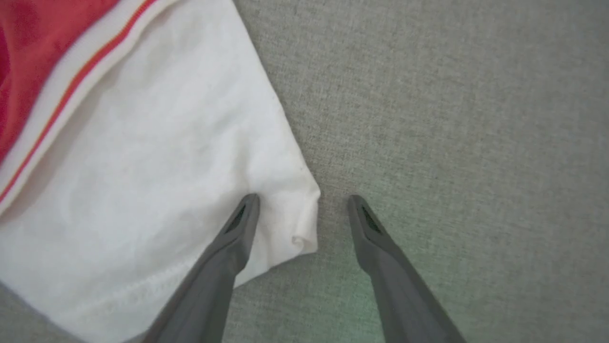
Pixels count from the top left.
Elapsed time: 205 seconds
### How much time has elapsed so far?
205 seconds have elapsed.

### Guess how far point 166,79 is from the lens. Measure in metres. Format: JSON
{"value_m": 0.10}

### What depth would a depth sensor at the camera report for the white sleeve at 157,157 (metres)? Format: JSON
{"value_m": 0.09}

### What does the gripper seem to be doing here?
It seems to be handling a piece of cloth, perhaps to grasp or fold it.

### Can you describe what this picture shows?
Two dark gripper fingers are poised over the corner of a white piece of fabric, with red fabric and a red-and-white striped edge beside it, on a grey textured surface.

